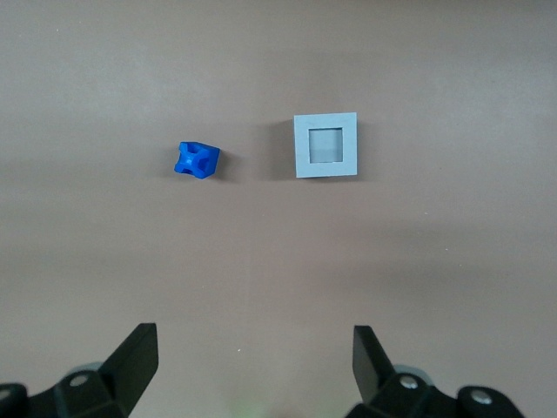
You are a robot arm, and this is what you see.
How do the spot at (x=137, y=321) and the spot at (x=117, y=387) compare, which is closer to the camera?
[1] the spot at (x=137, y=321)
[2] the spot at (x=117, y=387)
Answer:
2
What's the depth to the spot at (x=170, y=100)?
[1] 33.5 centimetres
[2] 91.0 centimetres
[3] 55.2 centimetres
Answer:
3
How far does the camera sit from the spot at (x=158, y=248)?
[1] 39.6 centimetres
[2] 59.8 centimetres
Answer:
2
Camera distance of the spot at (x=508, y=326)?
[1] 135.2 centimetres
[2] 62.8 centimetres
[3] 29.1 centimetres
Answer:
2
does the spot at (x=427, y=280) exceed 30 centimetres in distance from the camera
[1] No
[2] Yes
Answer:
2
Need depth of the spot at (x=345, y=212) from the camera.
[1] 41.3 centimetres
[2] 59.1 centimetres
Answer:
2
